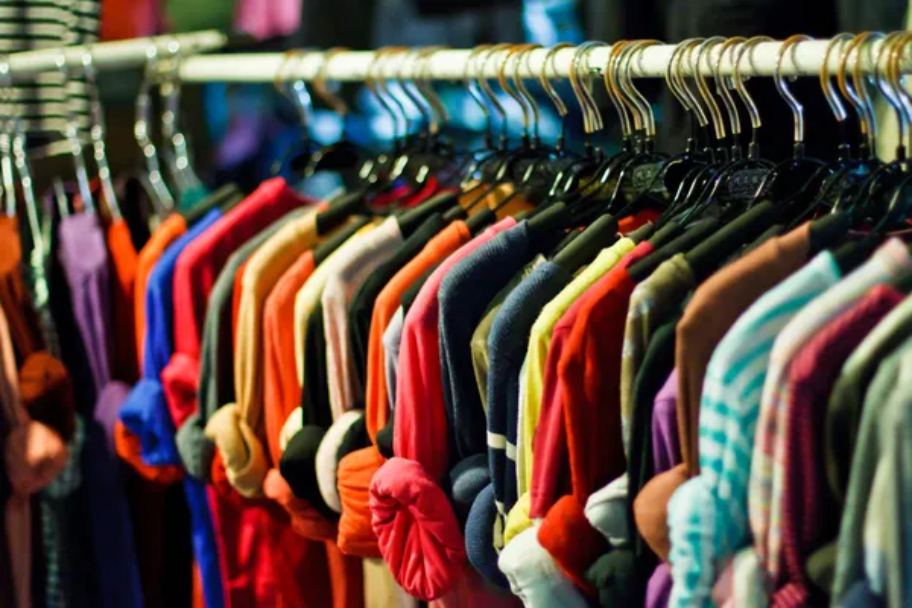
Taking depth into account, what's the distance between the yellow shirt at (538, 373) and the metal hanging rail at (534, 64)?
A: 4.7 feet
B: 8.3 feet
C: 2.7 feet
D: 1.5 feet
D
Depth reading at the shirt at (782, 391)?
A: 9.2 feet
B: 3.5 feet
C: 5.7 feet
C
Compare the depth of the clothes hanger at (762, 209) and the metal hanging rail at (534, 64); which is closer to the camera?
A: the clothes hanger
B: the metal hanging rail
A
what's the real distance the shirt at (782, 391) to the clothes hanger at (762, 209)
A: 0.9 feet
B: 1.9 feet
A
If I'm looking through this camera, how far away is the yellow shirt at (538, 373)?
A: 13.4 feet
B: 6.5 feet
B
